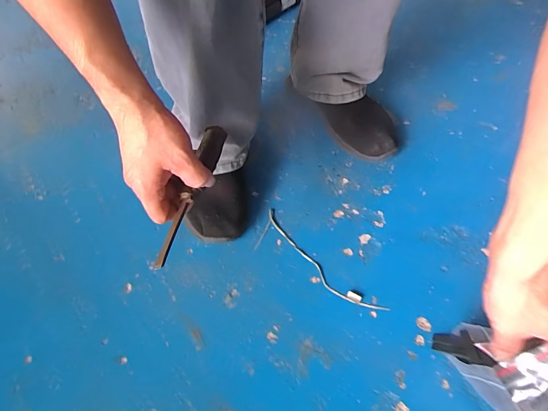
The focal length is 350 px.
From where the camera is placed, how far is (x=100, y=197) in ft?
1.873

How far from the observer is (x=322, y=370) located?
0.414 m

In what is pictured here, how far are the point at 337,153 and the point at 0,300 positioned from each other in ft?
1.803

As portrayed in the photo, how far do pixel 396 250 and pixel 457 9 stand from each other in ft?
2.742

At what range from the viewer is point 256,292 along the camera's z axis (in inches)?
18.46

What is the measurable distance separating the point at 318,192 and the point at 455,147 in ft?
0.889

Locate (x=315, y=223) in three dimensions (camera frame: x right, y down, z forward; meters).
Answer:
(0.062, 0.028, 0.532)

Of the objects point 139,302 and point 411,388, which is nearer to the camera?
point 411,388

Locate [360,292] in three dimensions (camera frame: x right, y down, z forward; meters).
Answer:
(0.114, 0.115, 0.467)

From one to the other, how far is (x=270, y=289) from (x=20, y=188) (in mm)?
453

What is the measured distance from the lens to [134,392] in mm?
400

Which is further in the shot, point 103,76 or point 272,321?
point 272,321

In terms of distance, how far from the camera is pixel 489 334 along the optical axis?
0.389 meters

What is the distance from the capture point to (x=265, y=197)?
1.851 ft

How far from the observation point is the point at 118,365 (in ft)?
1.368

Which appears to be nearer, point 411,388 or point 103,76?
point 103,76

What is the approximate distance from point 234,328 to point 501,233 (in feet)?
1.024

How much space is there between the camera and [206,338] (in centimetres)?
43.6

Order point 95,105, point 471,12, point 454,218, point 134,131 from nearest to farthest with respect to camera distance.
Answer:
point 134,131 < point 454,218 < point 95,105 < point 471,12

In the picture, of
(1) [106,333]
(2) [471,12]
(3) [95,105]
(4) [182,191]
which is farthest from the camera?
(2) [471,12]

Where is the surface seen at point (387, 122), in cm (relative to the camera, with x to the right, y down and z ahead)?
(19.9, -14.6, 61.5)

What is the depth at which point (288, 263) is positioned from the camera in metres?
0.494

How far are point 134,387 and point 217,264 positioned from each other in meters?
0.175
